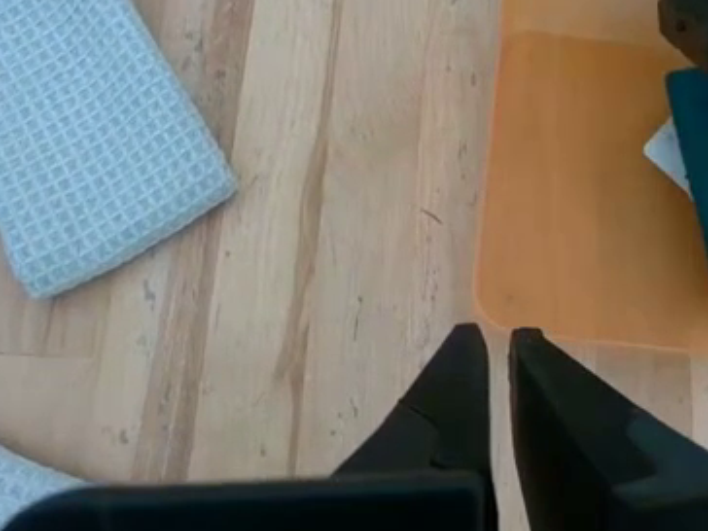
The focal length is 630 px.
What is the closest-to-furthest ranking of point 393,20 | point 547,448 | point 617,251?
point 547,448, point 617,251, point 393,20

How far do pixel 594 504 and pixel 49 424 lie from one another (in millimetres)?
290

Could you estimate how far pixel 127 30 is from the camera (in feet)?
1.024

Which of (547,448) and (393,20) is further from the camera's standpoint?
(393,20)

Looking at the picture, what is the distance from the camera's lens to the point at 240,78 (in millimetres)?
333

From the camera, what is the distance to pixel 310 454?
29.1cm

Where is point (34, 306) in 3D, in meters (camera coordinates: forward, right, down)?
(0.314, -0.144, 0.018)

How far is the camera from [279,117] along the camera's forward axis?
0.327 meters

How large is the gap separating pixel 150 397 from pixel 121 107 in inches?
5.27

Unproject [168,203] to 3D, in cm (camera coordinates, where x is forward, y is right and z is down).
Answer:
(30.2, -8.3, -2.9)

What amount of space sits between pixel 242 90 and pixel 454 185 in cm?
11.9

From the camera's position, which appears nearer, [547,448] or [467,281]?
[547,448]

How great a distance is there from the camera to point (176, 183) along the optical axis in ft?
0.993

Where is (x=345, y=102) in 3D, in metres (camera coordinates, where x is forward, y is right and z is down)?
(0.326, -0.004, -0.084)

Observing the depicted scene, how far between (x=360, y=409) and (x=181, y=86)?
0.570ft

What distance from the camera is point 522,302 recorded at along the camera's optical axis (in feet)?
0.972

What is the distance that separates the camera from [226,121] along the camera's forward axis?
0.328 m

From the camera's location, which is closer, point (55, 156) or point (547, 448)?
point (547, 448)

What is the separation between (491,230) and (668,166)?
98 millimetres

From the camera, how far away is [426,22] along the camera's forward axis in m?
0.332

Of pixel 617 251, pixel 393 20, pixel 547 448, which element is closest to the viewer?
pixel 547 448

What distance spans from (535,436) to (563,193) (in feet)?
0.808

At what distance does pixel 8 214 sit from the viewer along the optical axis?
0.300 meters
